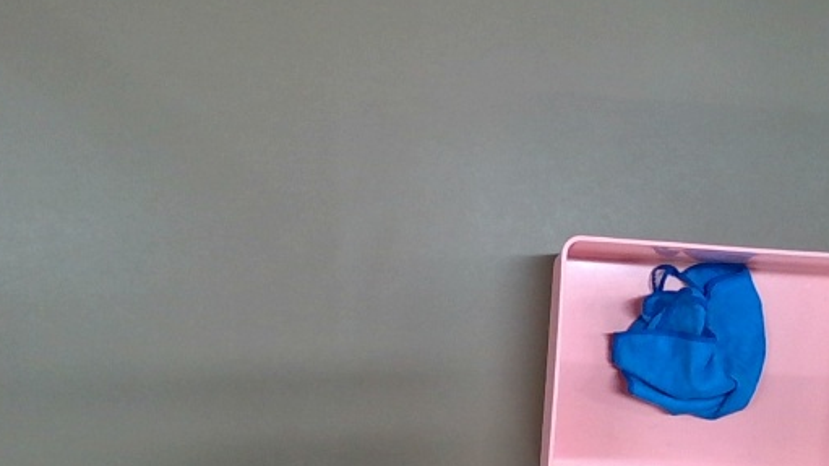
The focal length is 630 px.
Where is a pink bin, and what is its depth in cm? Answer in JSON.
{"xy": [824, 458], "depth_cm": 62.5}
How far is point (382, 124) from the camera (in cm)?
58.9
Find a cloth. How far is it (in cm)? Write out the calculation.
Location: (688, 356)
Edges: (612, 340), (764, 340)
Size in pixels = 764 - 612 = 152 px
Real size ~ 14.6 cm
Depth = focal length * real size / size in pixels = 630 * 14.6 / 152 = 60.5 cm
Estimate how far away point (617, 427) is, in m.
0.62
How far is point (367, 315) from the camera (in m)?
0.60
